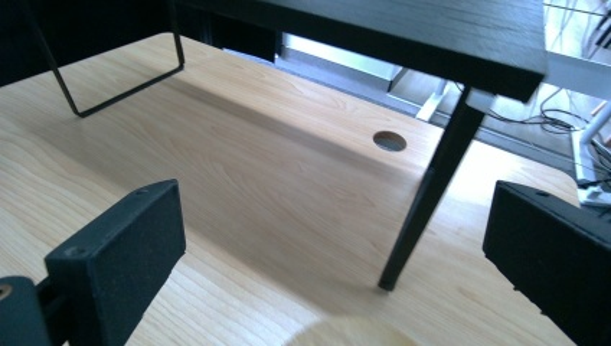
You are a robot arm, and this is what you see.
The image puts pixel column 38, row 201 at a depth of 33.2cm.
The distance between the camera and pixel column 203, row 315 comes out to 26.3cm.
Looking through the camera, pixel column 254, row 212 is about 34.6cm away.
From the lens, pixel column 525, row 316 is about 28.6cm away.
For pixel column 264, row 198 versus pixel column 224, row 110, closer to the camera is pixel column 264, row 198.
